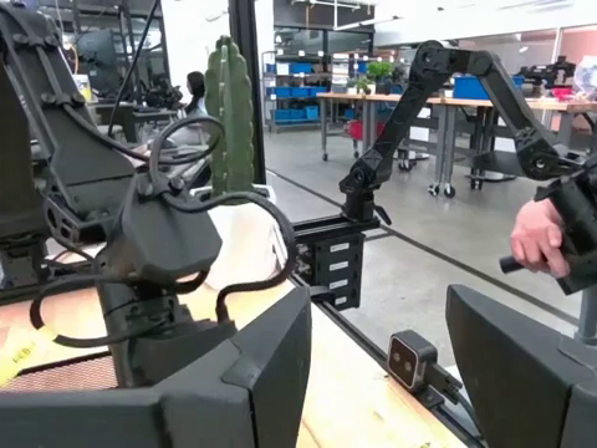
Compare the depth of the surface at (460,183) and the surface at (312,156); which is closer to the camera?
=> The surface at (460,183).
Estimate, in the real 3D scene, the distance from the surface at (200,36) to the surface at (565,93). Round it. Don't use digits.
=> Three hundred eighty-one centimetres.
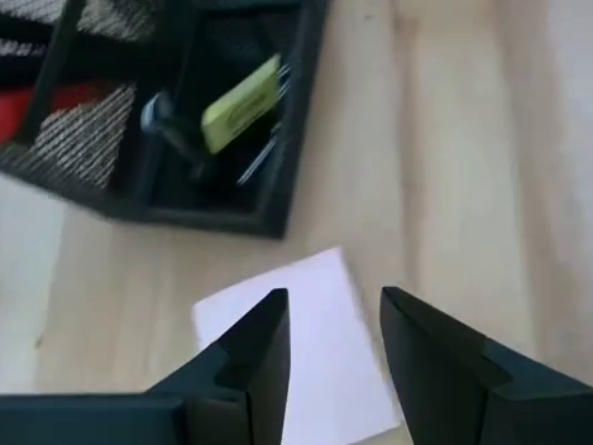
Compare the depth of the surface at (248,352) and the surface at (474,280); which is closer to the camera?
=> The surface at (248,352).
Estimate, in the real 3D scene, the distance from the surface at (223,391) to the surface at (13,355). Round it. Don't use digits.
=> Twenty-two centimetres.
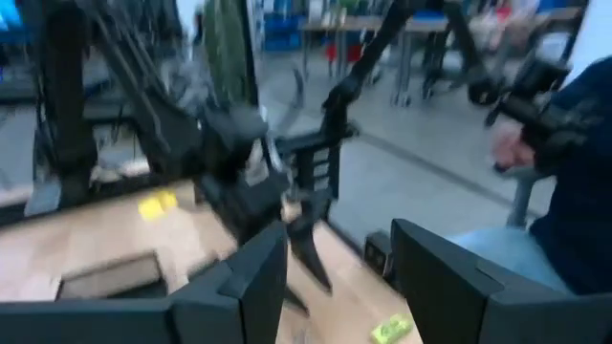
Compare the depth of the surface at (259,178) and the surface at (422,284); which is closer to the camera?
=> The surface at (422,284).
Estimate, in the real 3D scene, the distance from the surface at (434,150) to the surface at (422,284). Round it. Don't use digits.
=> Two hundred ninety-three centimetres.
